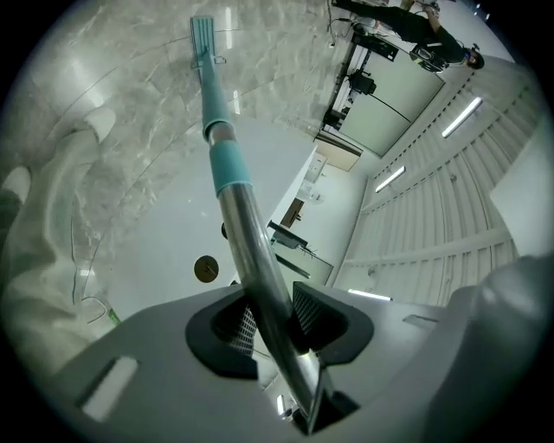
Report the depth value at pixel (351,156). 166.6 in
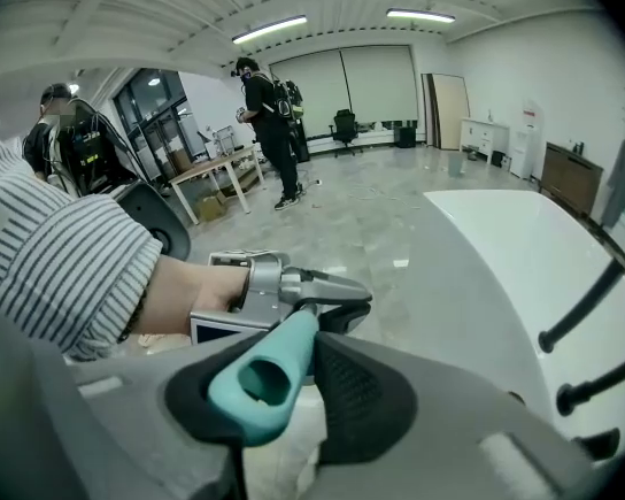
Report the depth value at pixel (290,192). 82.3 in
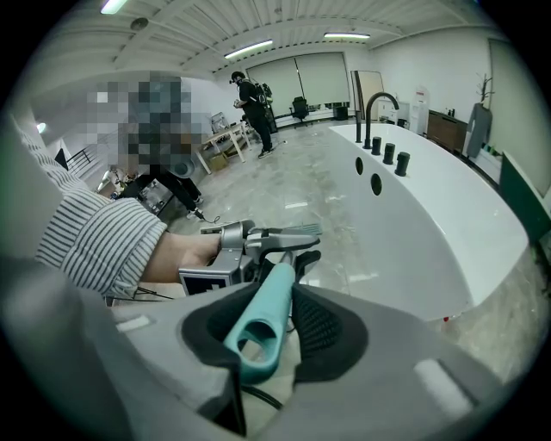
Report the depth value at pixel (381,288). 20.6 in
